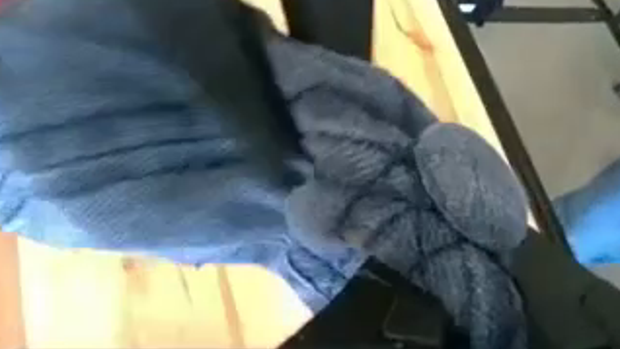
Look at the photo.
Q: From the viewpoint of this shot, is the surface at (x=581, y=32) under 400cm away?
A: Yes
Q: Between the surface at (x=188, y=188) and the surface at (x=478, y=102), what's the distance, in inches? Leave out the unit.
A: 15.7
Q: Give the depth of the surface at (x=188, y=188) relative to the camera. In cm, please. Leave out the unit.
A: 11.5
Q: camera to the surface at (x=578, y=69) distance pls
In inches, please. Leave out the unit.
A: 77.5
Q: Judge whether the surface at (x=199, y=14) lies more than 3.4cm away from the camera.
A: Yes
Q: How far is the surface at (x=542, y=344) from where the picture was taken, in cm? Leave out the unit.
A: 6.4
